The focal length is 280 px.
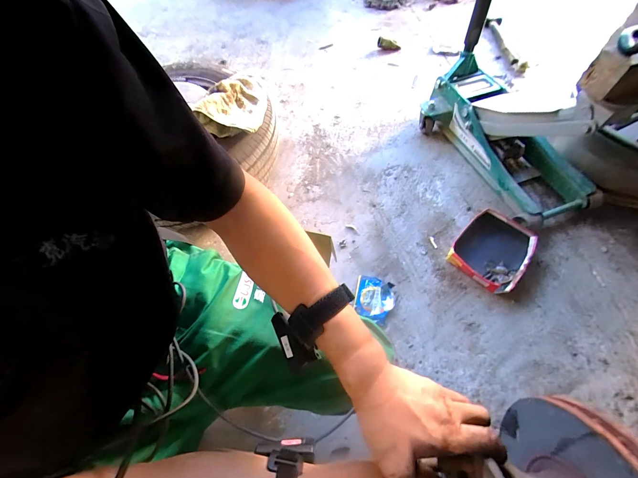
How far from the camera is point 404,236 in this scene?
0.817 meters

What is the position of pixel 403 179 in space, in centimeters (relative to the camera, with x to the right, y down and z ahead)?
(28.2, -19.9, 92.6)

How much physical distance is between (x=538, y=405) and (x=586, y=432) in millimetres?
56

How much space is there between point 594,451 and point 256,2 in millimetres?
1905

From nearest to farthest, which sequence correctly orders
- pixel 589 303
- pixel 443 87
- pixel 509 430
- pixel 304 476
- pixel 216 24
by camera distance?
pixel 304 476
pixel 509 430
pixel 589 303
pixel 443 87
pixel 216 24

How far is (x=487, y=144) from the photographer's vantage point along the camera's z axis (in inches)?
35.83

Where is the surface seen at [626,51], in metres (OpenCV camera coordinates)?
(0.586, -0.358, 0.532)

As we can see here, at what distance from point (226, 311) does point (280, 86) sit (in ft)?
3.306

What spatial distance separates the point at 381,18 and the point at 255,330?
156.2 cm

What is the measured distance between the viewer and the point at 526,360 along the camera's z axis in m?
0.644

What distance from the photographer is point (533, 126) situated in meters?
0.734

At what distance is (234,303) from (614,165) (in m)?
1.087

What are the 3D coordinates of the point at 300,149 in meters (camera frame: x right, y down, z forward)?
(-0.068, -0.322, 1.001)

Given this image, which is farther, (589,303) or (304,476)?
(589,303)

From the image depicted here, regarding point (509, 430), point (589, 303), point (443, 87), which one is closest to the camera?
point (509, 430)

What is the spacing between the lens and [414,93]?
119.4 cm

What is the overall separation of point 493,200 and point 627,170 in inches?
13.80

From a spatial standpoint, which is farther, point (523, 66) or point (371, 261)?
point (523, 66)

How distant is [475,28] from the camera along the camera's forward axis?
0.846 m

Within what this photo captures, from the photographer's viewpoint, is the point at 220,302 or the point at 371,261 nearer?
the point at 220,302

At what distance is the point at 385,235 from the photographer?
0.819 metres

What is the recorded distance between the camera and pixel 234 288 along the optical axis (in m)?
0.430

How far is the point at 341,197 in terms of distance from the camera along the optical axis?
88.8cm
